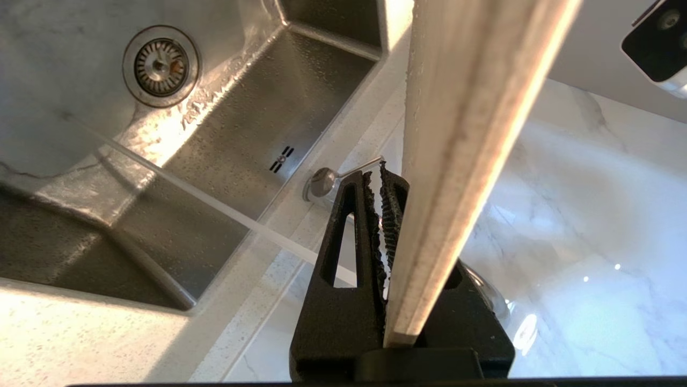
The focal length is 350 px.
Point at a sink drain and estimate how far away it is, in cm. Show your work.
Pixel: (161, 55)
Endpoints: (160, 26), (160, 107)
Span in pixels = 107 − 26 = 81 px
Real span ≈ 11.5 cm
Distance = focal length × real span / span in pixels = 350 × 11.5 / 81 = 49.7 cm
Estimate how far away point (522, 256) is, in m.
0.527
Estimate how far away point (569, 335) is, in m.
0.473
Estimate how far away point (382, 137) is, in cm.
64.7
